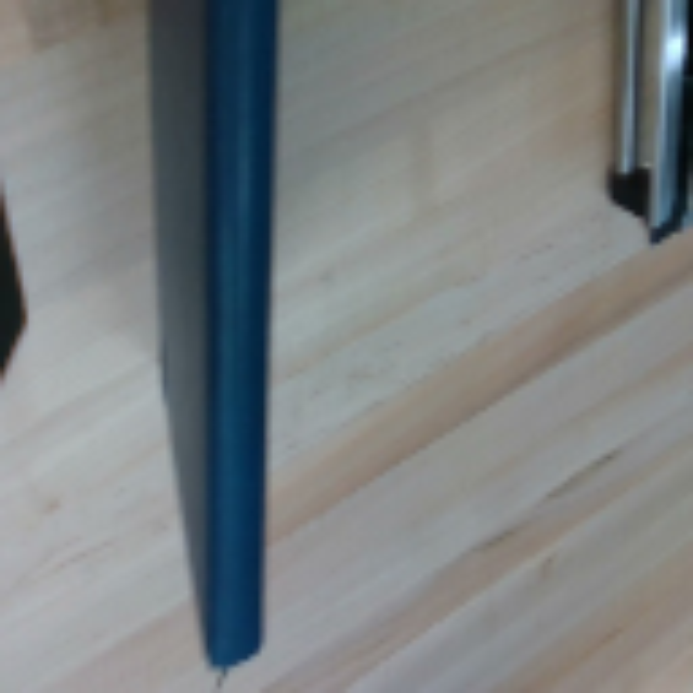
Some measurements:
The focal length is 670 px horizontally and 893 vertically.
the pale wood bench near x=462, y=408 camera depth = 16 inches
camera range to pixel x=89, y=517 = 13 inches
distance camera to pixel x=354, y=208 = 13 inches
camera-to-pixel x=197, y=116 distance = 7 inches
